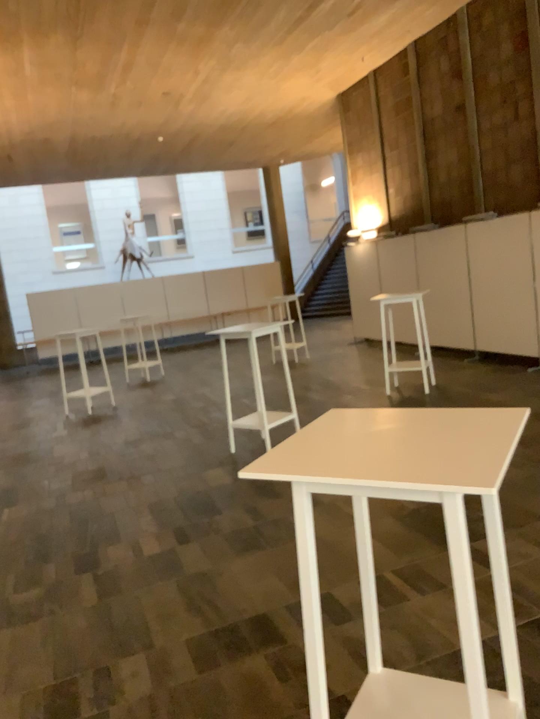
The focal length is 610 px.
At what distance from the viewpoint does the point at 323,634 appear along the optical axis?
8.36ft

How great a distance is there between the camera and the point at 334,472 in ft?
4.49

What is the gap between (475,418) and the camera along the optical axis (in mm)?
1609

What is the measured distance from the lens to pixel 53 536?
4.25m

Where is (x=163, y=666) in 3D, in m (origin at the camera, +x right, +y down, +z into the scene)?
(-0.46, 1.38, 2.66)

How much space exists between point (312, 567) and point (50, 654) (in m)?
1.97

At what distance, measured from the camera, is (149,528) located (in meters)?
4.15

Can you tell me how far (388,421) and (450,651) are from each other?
4.62 feet

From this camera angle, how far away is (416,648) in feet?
8.25

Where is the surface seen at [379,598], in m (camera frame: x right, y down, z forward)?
(0.53, 1.17, 2.87)

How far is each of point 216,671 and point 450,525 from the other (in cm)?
170

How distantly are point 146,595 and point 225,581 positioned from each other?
0.43m

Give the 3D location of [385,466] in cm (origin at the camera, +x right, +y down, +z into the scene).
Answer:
(27, 26, 138)

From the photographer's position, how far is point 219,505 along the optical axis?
4359 mm

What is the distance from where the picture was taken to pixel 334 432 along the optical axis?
1.66m

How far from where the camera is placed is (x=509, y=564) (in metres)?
2.93
